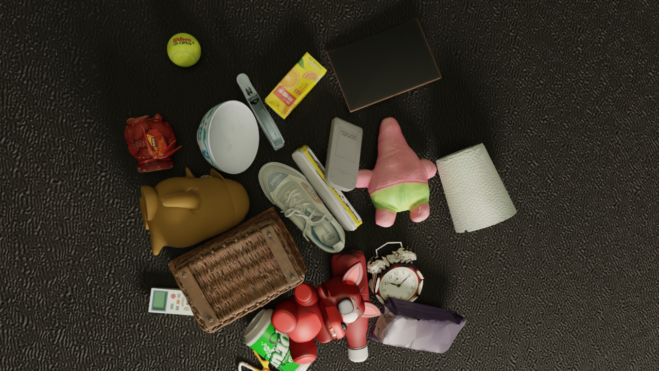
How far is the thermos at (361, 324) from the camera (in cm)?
101.5
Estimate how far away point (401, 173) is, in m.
0.962
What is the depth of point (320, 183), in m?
0.984
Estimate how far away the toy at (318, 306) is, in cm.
92.0
